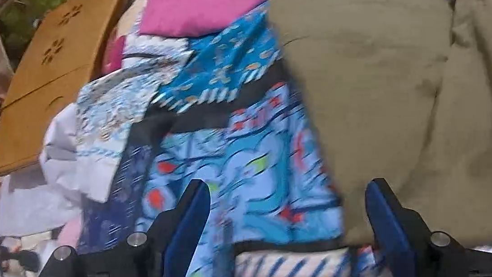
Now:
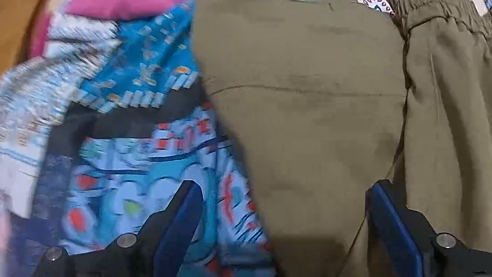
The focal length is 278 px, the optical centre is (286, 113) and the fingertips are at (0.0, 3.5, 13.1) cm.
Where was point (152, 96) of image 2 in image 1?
[227, 92]
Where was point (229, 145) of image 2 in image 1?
[301, 108]
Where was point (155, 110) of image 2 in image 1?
[230, 103]
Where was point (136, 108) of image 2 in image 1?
[212, 104]
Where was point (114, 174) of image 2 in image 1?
[192, 161]
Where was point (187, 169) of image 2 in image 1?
[263, 139]
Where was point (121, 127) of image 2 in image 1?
[197, 123]
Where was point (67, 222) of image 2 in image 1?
[146, 201]
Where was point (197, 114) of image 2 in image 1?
[270, 94]
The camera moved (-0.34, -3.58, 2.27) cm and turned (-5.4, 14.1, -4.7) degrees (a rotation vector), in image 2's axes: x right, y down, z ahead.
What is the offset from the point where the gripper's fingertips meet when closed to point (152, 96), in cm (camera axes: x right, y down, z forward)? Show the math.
Match in image 1: (227, 92)
Lens distortion: large, but it has little effect on this depth
Corrected for the turn = (227, 92) rotated by (5.4, -14.1, 4.7) degrees = (152, 54)
Parallax in y = 54 − 96 = -42 px
Pixels from centre = 54 − 113 = -59 px
Depth = (focal length × move down − pixels from centre × move ahead) ÷ parallax = (278 × (-3.58) − (-59) × 2.27) ÷ (-42) = (-995.24 − (-133.93)) ÷ (-42) = -861.31 ÷ (-42) = 20.5 cm
Right of the camera ≈ -10.8 cm
Down from the camera ≈ -1.3 cm
From the fingertips = (right, down, depth) − fingertips = (-10.8, -1.3, 20.5) − (0.0, 3.5, 13.1) = (-10.8, -4.8, 7.4) cm
Between the fingers? no
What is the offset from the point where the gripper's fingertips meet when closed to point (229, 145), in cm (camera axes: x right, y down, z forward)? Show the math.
Match in image 1: (301, 108)
Lens distortion: small
Corrected for the turn = (301, 108) rotated by (5.4, -14.1, 4.7) degrees = (233, 80)
Parallax in y = 80 − 145 = -65 px
Pixels from centre = 80 − 113 = -33 px
Depth = (focal length × move down − pixels from centre × move ahead) ÷ parallax = (278 × (-3.58) − (-33) × 2.27) ÷ (-65) = (-995.24 − (-74.91)) ÷ (-65) = -920.33 ÷ (-65) = 14.2 cm
Right of the camera = (x − centre x) × depth ÷ focal length = (229 − 286) × 14.2 ÷ 278 = -2.9 cm
Down from the camera = (y − centre y) × depth ÷ focal length = (145 − 113) × 14.2 ÷ 278 = 1.6 cm
From the fingertips = (right, down, depth) − fingertips = (-2.9, 1.6, 14.2) − (0.0, 3.5, 13.1) = (-2.9, -1.9, 1.1) cm
Between the fingers? no
